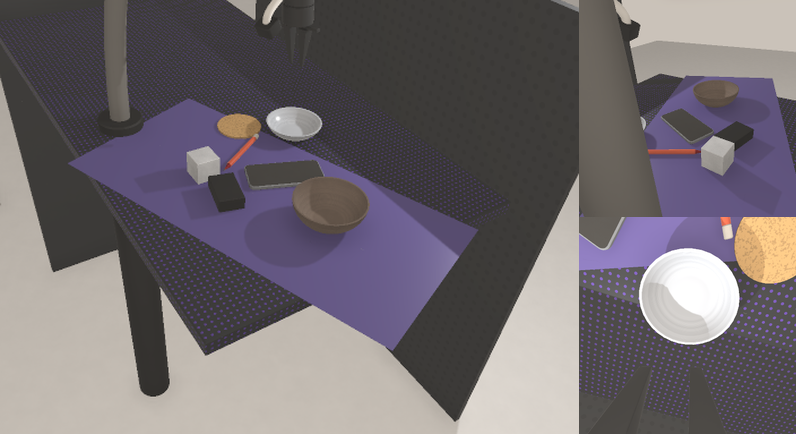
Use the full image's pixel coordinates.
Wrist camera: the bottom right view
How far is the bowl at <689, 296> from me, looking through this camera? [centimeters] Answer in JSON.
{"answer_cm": 23.8}
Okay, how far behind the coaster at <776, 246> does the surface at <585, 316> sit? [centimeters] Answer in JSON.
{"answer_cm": 6.6}
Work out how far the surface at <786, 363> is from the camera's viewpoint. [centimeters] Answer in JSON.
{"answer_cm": 27.5}
